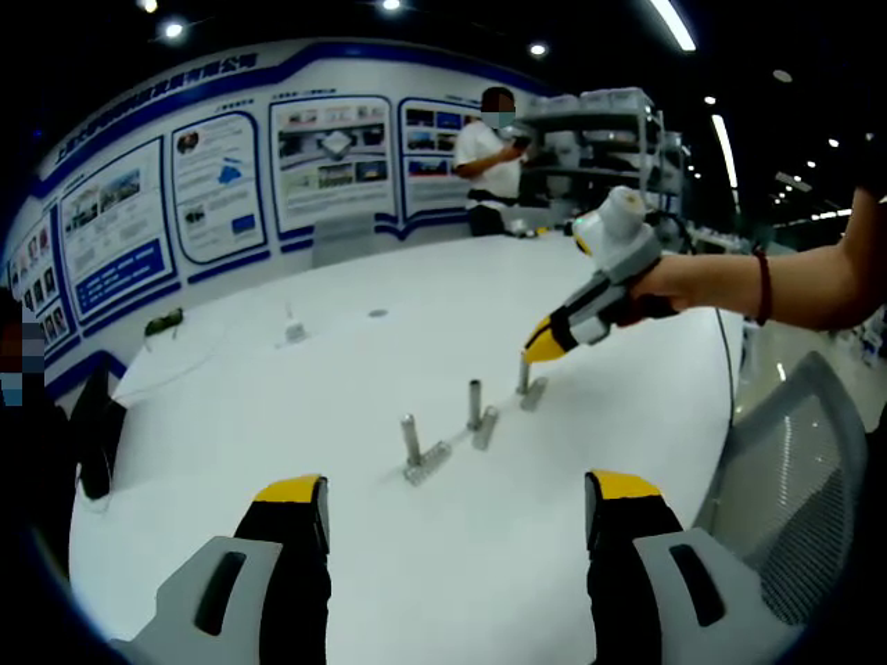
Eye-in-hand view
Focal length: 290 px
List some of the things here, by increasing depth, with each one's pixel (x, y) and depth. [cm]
- silver metal cylinder: [408, 424]; 23.4 cm
- silver metal cylinder: [474, 398]; 27.9 cm
- silver metal cylinder: [523, 387]; 34.3 cm
- gray mesh chair: [340, 240]; 168.6 cm
- blue white poster: [331, 157]; 173.0 cm
- blue white poster: [430, 129]; 204.1 cm

